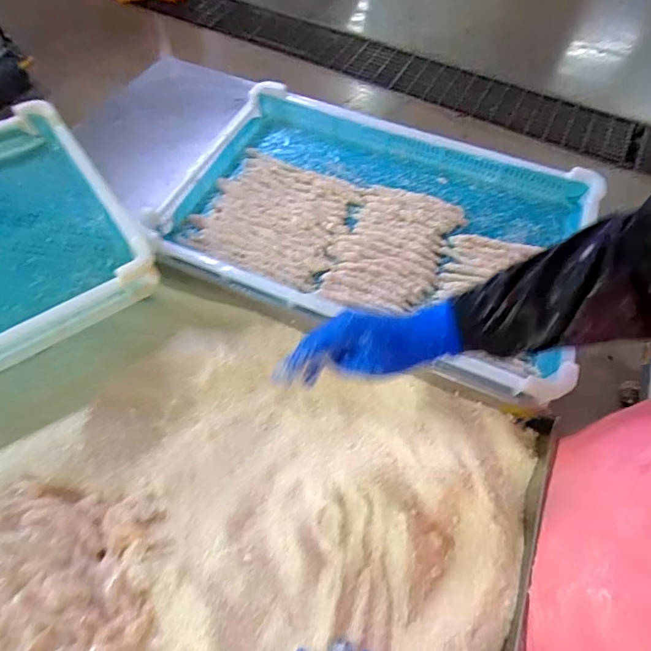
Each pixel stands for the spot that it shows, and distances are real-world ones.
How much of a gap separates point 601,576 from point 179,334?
519 millimetres

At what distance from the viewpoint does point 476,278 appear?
583 millimetres

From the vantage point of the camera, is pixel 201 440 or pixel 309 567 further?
pixel 201 440

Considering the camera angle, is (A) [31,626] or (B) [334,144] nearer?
(A) [31,626]

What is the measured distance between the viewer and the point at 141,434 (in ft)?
1.70

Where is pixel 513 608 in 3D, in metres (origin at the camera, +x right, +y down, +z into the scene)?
(0.180, 0.270, 0.401)

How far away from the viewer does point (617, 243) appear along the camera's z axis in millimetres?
342

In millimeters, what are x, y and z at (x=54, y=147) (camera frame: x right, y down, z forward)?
(-431, -284, 670)

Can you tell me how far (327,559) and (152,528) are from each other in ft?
0.64

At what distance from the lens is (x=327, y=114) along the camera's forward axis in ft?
2.45

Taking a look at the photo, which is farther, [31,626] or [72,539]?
[72,539]

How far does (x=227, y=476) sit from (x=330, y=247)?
0.34 metres

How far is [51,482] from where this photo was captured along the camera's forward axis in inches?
18.04

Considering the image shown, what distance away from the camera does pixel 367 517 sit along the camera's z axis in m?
0.46

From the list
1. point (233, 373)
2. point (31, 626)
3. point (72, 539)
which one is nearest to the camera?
point (31, 626)

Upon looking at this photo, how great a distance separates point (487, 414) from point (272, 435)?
0.893 feet

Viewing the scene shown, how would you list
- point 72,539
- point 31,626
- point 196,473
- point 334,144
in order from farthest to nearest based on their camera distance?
1. point 334,144
2. point 196,473
3. point 72,539
4. point 31,626

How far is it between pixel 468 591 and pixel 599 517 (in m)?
0.20

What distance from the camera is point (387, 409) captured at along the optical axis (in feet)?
1.76

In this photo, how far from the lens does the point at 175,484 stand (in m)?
0.49

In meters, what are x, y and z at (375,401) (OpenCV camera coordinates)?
(0.065, 0.099, 0.543)

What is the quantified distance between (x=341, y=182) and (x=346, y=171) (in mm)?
41

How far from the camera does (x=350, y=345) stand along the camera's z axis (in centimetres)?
39.2
